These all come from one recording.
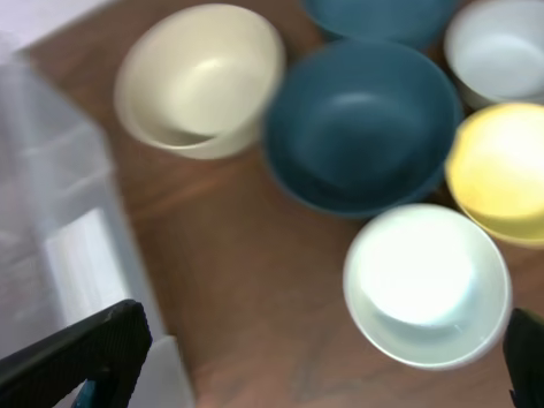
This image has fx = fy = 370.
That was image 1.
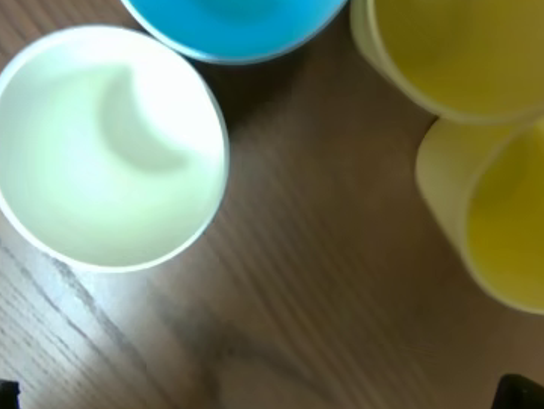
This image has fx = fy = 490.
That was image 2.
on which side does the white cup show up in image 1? right
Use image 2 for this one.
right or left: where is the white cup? left
